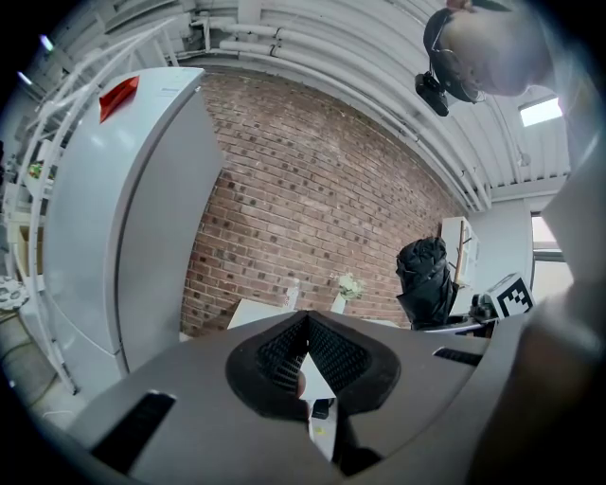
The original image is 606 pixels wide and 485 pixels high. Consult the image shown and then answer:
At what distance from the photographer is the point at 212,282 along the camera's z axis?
0.74 meters

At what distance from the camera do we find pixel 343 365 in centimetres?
6.6

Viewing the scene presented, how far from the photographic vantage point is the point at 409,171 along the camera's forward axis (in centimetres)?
116.8

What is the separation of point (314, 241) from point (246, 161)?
0.66m

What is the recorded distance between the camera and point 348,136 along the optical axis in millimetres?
977

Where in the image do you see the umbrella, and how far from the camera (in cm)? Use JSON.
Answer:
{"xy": [424, 284], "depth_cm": 16.5}

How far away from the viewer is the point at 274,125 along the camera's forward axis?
32.37 inches

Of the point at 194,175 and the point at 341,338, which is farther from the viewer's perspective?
the point at 194,175

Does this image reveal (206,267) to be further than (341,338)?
Yes

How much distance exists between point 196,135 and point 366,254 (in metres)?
1.16

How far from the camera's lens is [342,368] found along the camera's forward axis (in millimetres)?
66

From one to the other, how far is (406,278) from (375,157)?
1244 millimetres

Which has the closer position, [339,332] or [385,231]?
[339,332]

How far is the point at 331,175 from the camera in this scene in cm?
93.5

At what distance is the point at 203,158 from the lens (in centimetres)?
46.7

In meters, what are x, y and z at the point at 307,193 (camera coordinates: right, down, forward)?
(0.022, -0.310, 0.889)

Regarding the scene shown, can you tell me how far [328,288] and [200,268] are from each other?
81.4 centimetres

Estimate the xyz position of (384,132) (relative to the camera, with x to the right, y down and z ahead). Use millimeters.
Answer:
(803, -1089, 1094)
